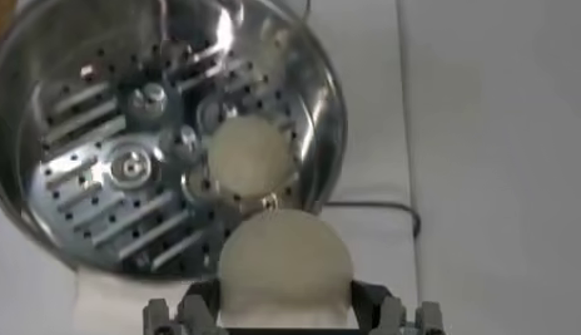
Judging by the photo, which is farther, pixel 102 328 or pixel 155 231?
pixel 155 231

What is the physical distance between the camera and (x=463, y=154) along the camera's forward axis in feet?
2.148

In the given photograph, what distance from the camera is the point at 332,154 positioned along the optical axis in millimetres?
358

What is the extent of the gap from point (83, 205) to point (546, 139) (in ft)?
2.298

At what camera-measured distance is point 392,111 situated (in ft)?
2.165

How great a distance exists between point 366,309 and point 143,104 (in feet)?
1.007

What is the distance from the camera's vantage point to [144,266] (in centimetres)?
34.5

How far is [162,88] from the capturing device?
0.418m

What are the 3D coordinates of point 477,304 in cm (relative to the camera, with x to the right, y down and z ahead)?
(25.1, 18.4, 56.1)

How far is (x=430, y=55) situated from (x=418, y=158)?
7.54 inches

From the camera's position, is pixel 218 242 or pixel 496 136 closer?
pixel 218 242

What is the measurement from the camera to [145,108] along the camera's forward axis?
40.5 centimetres

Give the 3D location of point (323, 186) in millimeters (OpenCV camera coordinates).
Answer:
(26, 16, 343)

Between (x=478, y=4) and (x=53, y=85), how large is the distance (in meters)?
0.728

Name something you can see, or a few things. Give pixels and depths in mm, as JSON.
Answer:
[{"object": "steamer", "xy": [61, 111], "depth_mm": 382}]

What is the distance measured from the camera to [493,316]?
55.8cm

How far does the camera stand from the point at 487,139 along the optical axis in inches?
26.66

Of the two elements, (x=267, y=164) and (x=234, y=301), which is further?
(x=267, y=164)
